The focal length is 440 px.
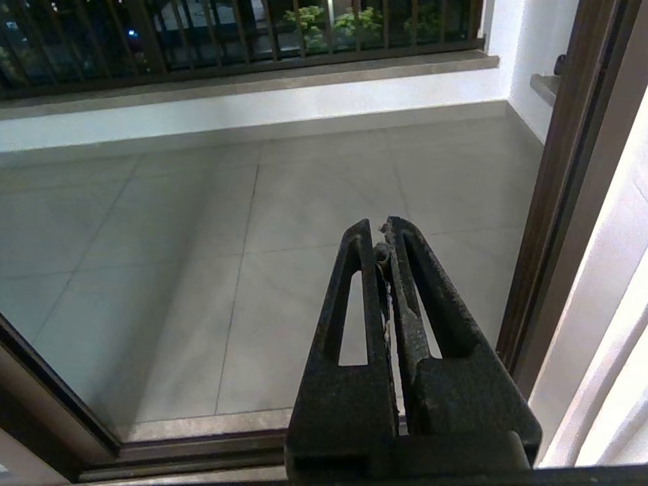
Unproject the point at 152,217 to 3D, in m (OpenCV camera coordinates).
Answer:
(-0.614, -0.093, 1.589)

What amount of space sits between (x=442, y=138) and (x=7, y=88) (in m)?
2.104

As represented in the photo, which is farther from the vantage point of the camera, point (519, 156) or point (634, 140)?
point (519, 156)

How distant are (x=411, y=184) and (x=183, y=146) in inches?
39.47

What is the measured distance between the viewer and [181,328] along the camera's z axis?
1228mm

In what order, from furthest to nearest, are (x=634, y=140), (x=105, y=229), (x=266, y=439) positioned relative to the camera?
(x=105, y=229) > (x=266, y=439) > (x=634, y=140)

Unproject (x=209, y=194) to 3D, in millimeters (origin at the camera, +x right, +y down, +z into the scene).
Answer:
(-421, -181, 1631)

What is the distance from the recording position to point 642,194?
0.390 meters

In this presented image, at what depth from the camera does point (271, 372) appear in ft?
3.623

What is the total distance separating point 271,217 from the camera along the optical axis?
1494 mm

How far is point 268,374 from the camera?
1.101m

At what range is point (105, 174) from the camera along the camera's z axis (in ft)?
5.977

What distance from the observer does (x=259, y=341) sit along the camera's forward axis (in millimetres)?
1166

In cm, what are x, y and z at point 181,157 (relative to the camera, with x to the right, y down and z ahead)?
(-58.7, -35.4, 183.3)

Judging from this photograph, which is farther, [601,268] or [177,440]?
[177,440]

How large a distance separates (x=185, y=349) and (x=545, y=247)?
95.8cm

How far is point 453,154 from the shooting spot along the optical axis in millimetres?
1669

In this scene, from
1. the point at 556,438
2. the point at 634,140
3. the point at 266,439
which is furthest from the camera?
the point at 266,439

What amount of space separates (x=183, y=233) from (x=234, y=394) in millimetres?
638

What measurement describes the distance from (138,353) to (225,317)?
24.5cm

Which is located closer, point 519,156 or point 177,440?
point 177,440

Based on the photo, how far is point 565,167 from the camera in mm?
472

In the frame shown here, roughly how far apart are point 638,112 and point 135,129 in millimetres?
2137
